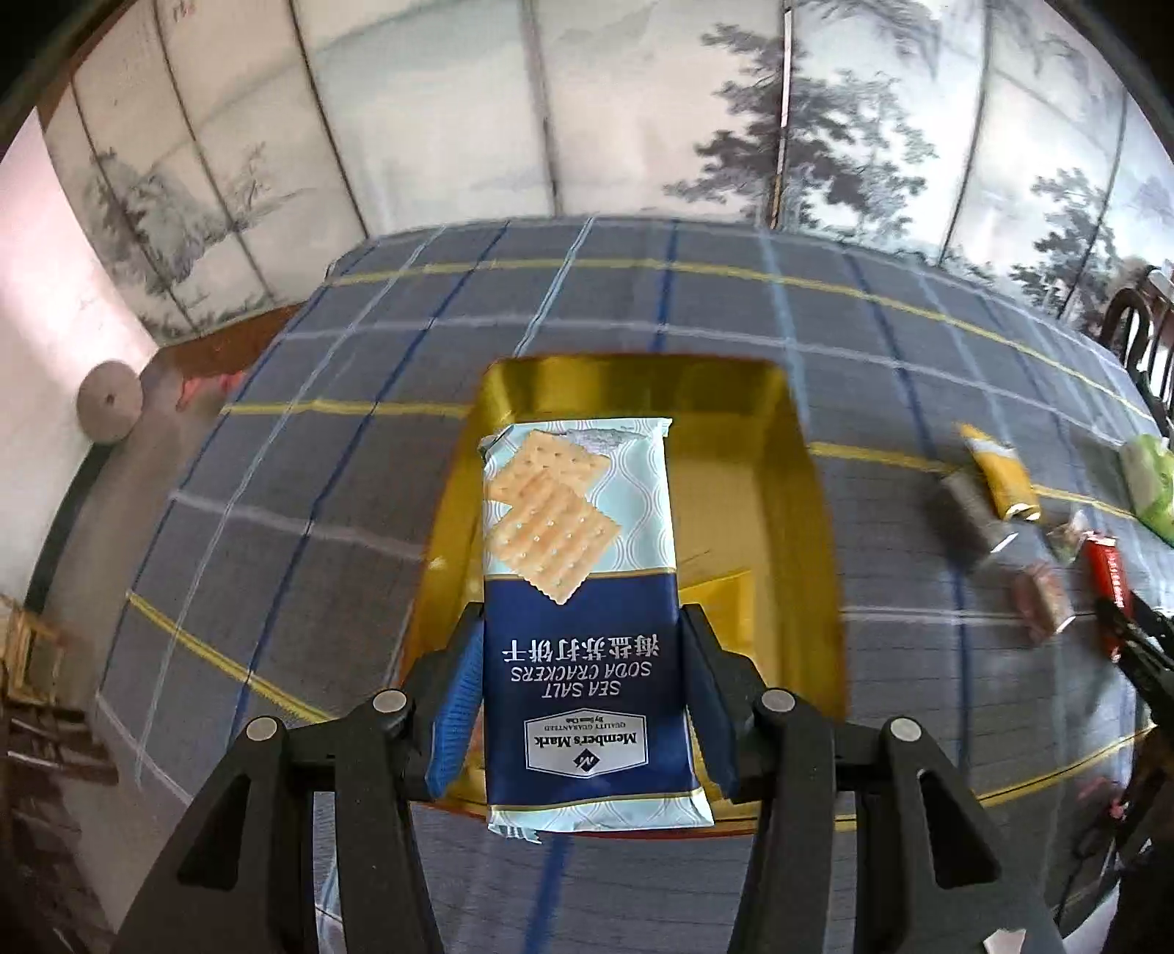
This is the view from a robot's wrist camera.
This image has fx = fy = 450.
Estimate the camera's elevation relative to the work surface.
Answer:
about 21.5 centimetres
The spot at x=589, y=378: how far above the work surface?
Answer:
about 3.2 centimetres
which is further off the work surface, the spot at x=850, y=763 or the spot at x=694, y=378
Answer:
the spot at x=850, y=763
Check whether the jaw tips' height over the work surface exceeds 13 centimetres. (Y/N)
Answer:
N
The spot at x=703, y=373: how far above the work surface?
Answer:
about 3.7 centimetres
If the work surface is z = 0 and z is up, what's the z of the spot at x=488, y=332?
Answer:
about 0.0 centimetres
